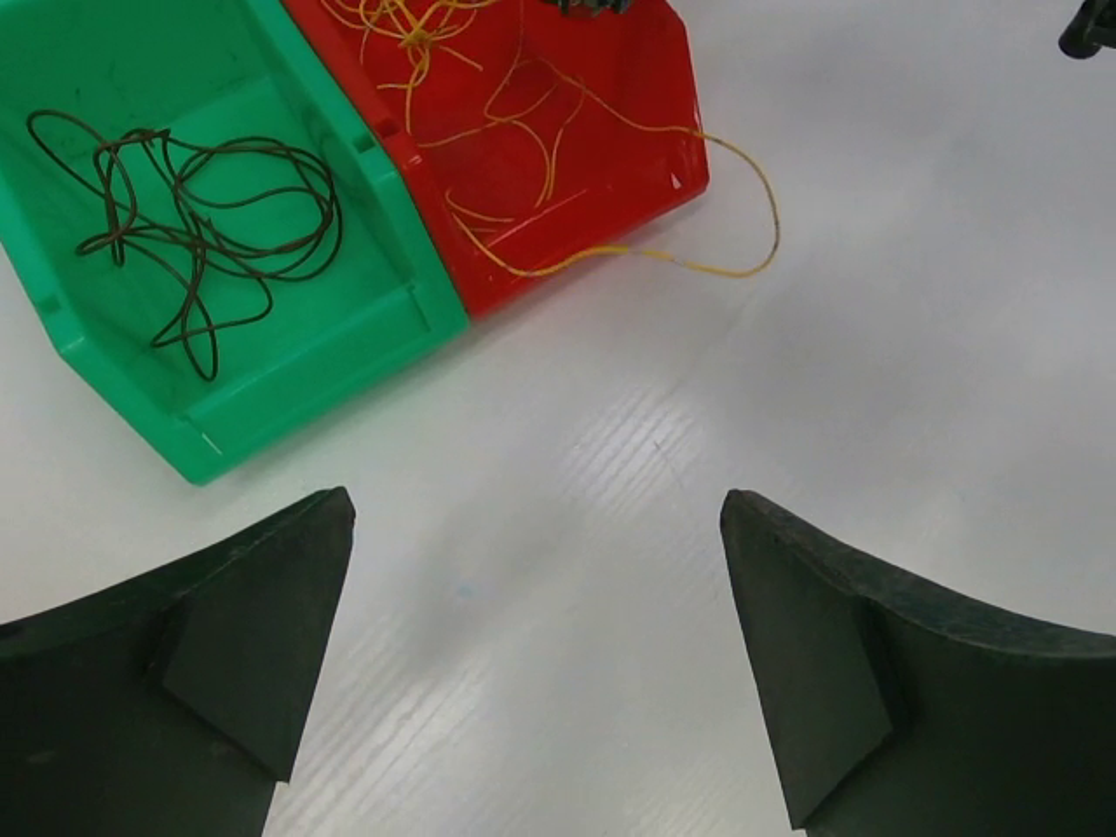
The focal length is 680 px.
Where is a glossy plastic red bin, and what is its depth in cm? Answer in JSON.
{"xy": [625, 175], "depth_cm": 27.4}
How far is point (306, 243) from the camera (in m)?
0.298
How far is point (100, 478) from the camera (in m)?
0.276
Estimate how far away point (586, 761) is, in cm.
25.9
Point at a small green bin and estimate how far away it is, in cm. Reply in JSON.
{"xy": [215, 70], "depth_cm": 30.1}
